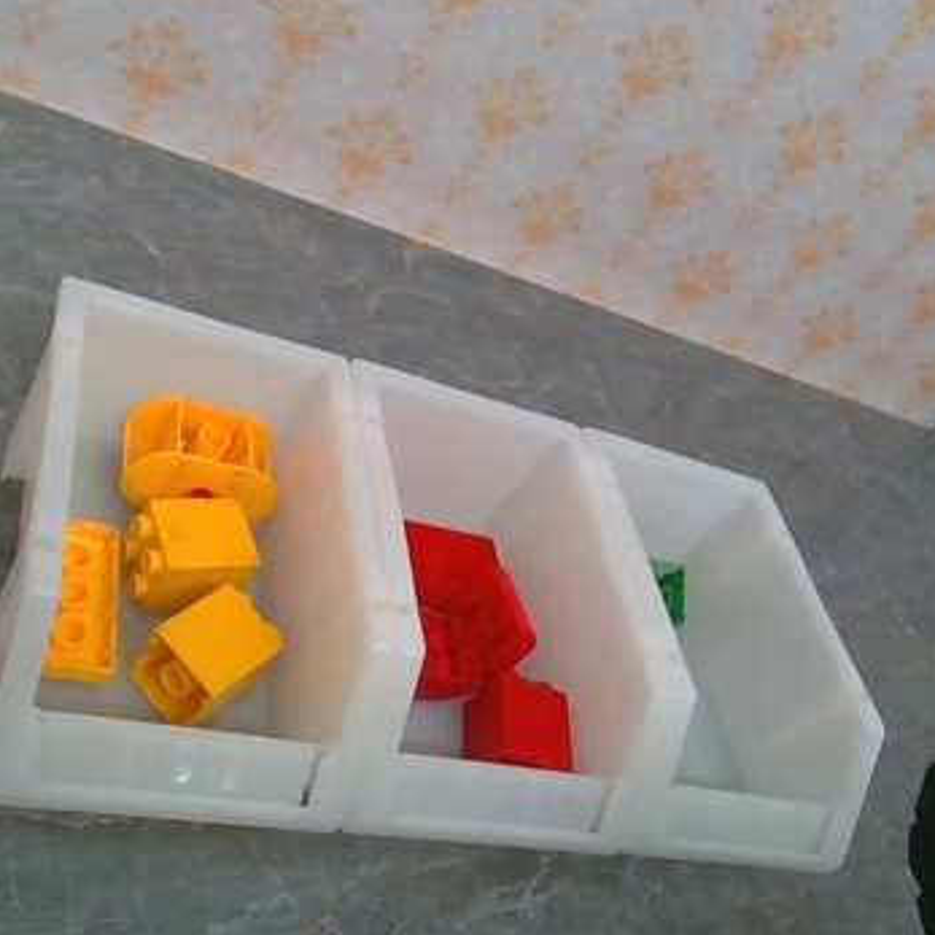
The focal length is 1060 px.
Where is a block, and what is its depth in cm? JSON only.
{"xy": [198, 664], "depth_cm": 36.3}
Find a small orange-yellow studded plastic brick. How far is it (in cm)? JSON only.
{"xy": [82, 637], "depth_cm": 37.0}
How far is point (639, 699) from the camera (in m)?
0.40
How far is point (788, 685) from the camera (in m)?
0.49
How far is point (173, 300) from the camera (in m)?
0.54
